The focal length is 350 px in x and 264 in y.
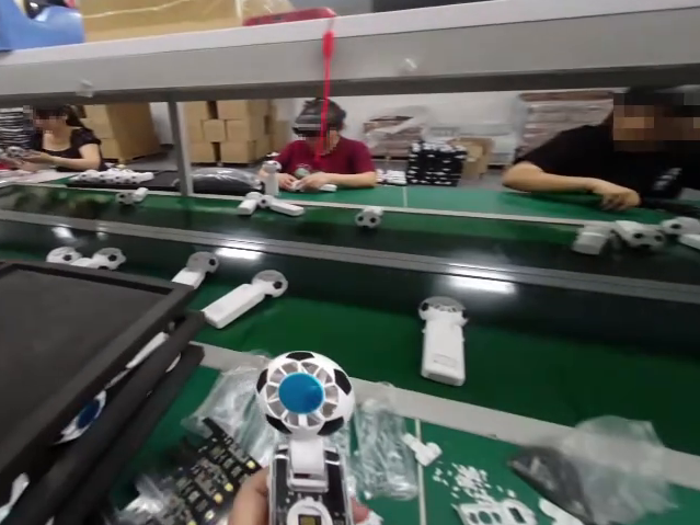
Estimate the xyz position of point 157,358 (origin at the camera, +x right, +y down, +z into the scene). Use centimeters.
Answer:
(-20.9, 14.2, 37.0)

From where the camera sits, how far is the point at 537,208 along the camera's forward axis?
1.360 meters

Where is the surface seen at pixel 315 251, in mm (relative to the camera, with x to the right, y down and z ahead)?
(-83, -36, 832)

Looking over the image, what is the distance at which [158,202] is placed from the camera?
1.280 m

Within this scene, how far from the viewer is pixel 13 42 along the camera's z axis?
249 mm

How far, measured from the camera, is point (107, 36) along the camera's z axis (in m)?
0.281

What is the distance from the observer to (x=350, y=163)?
1.477 m

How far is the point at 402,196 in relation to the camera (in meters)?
1.320

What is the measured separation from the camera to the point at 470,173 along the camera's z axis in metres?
4.724

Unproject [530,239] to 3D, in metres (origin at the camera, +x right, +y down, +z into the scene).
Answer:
(0.537, -0.110, 1.263)

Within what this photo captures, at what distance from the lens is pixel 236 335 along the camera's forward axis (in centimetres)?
54.0

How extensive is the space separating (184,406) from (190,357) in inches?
2.85

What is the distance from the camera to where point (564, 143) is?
4.712ft
